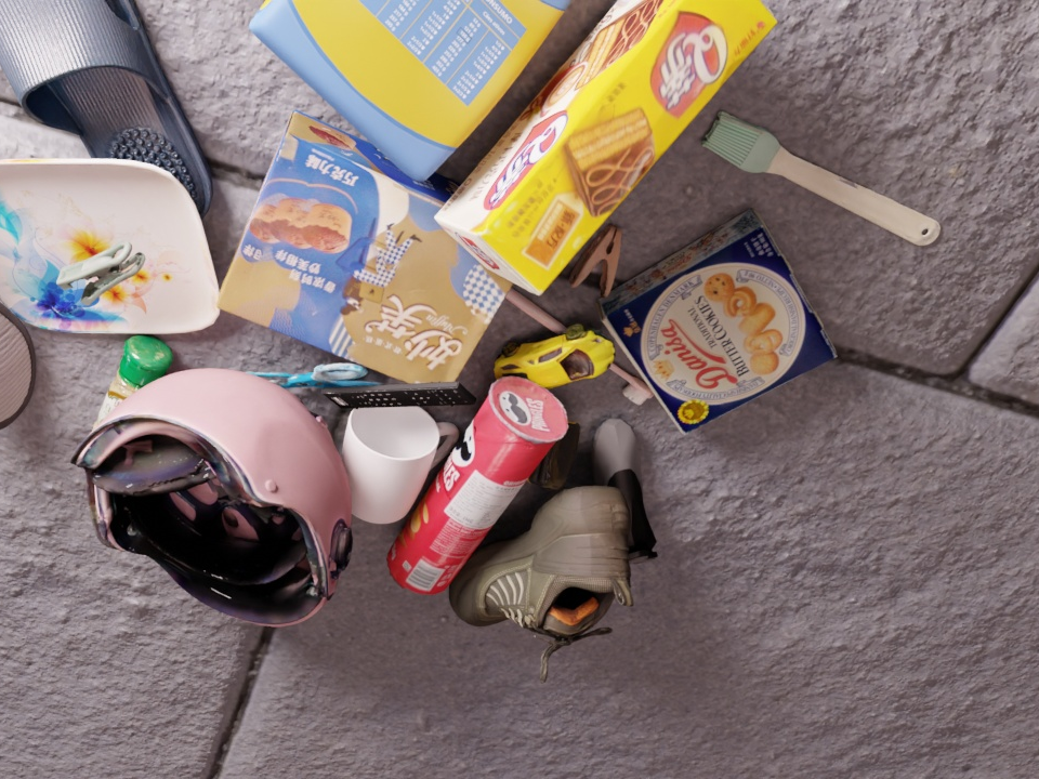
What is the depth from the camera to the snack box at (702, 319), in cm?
82.6
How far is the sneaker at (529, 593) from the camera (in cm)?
90.7
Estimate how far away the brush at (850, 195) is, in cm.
77.5
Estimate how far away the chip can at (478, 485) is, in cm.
88.8
